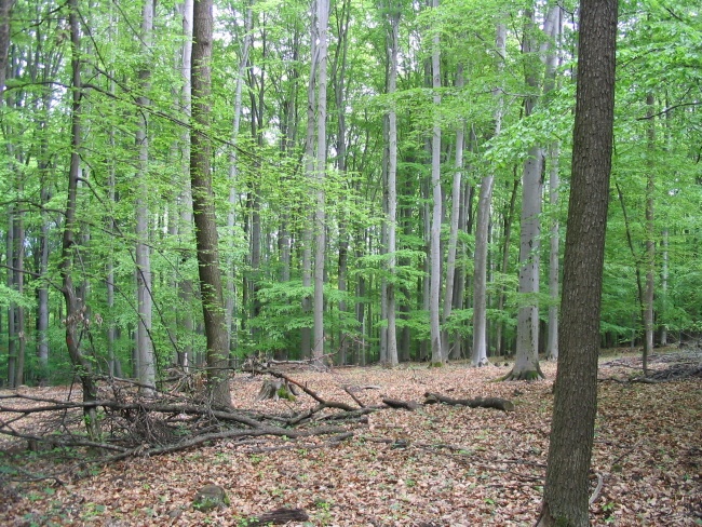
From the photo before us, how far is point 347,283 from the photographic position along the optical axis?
31250 millimetres

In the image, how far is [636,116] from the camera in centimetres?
799

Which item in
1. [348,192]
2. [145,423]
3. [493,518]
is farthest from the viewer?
[348,192]

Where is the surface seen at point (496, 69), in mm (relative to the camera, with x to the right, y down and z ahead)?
(3303, -4408, 11727)

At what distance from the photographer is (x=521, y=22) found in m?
11.7

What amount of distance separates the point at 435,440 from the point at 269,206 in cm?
555

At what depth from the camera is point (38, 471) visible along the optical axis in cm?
617

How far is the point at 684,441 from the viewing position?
6230mm

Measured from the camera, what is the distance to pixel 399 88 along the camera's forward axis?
26344 millimetres

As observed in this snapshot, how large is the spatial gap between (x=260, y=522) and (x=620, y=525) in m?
3.19

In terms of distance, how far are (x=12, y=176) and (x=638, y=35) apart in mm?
9091

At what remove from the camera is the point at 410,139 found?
21250 millimetres

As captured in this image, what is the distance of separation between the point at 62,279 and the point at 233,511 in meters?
3.91

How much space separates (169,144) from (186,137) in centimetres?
37

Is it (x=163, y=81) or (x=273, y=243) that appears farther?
(x=273, y=243)

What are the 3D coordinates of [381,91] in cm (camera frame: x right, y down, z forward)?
(150, -838, 2509)

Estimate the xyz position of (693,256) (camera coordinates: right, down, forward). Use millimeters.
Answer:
(11324, -232, 17031)

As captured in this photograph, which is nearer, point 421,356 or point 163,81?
point 163,81

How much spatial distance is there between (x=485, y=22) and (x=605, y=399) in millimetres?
7686

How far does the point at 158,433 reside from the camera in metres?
6.87

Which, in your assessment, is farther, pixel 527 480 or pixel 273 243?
pixel 273 243

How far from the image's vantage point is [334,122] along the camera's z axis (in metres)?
26.2

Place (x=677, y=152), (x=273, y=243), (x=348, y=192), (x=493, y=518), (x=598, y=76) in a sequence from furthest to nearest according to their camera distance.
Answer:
(x=273, y=243) > (x=677, y=152) > (x=348, y=192) > (x=493, y=518) > (x=598, y=76)
